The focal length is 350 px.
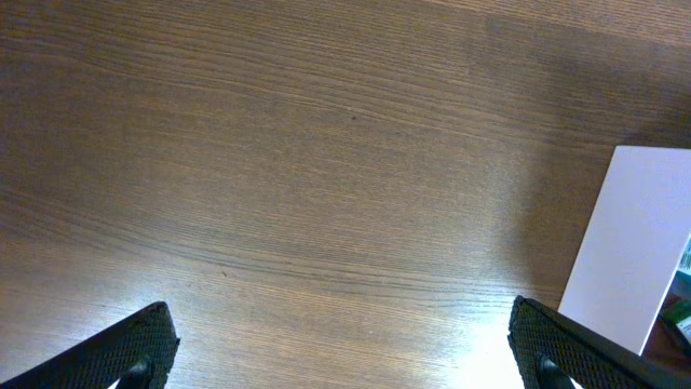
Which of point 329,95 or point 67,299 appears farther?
point 67,299

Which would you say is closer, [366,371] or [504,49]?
[504,49]

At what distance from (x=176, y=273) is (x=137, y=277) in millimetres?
40

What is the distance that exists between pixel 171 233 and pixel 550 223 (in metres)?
0.364

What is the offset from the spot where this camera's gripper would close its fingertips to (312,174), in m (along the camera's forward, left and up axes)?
(0.231, 0.031, 0.053)

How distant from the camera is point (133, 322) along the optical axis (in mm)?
78

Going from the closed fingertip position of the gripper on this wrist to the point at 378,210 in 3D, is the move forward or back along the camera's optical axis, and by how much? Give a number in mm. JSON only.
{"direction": "forward", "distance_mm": 236}

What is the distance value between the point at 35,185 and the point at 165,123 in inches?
5.73

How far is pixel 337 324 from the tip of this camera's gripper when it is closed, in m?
0.276

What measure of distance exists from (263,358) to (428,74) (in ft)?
1.058

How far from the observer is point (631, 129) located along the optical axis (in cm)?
31.3

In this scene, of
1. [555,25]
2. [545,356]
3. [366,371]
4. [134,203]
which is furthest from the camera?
[366,371]

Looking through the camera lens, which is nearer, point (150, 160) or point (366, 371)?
point (150, 160)

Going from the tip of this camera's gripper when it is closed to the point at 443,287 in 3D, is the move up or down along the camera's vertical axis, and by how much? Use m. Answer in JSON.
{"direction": "down", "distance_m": 0.057}

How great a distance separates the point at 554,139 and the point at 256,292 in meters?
0.317

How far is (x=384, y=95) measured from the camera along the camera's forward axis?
313 millimetres

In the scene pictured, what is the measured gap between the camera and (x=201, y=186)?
0.331 m

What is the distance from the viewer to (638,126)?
1.024 ft

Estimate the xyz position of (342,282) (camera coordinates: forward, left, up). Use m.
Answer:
(0.345, 0.004, -0.086)

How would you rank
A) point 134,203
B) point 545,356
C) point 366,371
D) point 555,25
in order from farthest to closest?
point 366,371 → point 134,203 → point 555,25 → point 545,356

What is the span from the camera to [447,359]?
0.358 metres

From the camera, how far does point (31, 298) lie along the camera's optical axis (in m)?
0.356

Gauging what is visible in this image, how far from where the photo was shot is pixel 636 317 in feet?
0.842

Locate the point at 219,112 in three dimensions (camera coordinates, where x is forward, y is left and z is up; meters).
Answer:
(0.318, 0.116, 0.075)

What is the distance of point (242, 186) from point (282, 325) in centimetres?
14.7

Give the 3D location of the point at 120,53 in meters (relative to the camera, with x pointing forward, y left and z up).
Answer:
(0.311, 0.203, 0.127)

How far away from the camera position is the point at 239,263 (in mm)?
344
